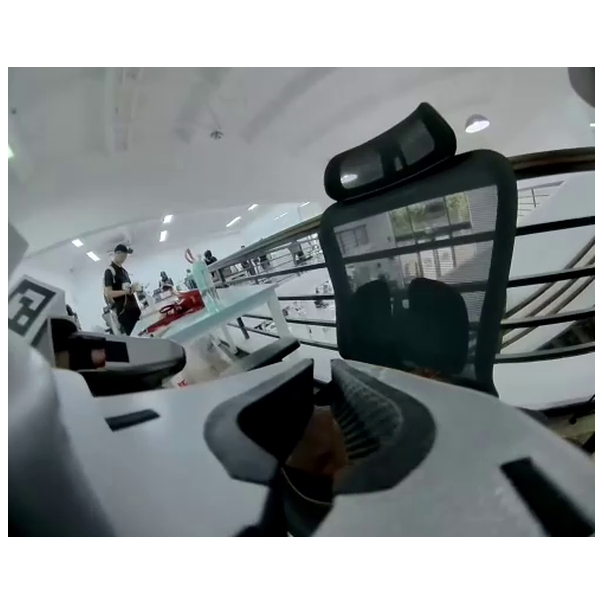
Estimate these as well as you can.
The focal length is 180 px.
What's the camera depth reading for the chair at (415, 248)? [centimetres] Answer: about 33 cm
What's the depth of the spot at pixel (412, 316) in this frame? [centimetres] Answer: about 37 cm
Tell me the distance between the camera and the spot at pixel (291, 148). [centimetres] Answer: about 323 cm
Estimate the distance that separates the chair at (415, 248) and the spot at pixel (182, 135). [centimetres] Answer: about 395 cm
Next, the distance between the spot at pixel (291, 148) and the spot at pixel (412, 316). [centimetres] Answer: about 461 cm
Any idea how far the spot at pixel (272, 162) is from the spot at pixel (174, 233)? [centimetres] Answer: about 350 cm
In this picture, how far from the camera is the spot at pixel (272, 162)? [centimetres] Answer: about 343 cm
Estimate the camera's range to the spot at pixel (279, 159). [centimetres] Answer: about 349 cm
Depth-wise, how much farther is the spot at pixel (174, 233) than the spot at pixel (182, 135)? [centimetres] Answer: about 250 cm
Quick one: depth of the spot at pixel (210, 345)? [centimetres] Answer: about 241 cm
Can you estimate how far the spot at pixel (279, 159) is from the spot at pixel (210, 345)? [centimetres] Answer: about 421 cm
